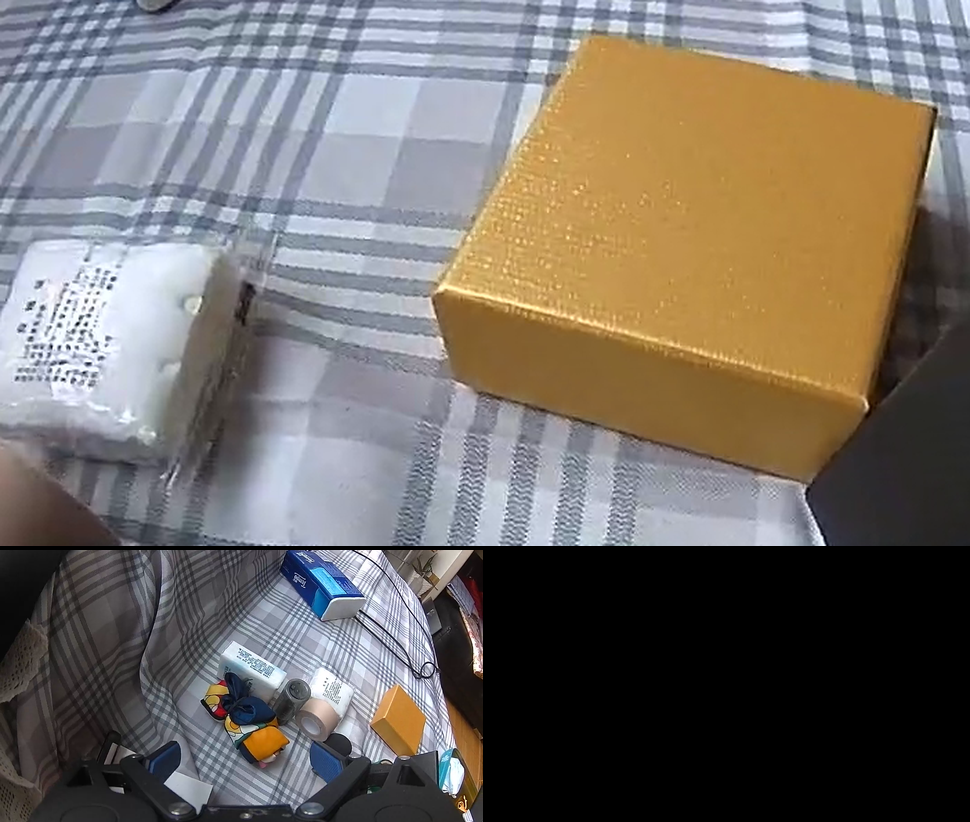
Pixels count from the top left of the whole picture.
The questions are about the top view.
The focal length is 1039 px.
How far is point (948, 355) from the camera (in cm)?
16.1
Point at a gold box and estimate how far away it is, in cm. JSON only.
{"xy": [691, 246], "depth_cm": 20.1}
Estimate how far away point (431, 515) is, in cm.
20.6
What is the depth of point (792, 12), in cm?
29.0
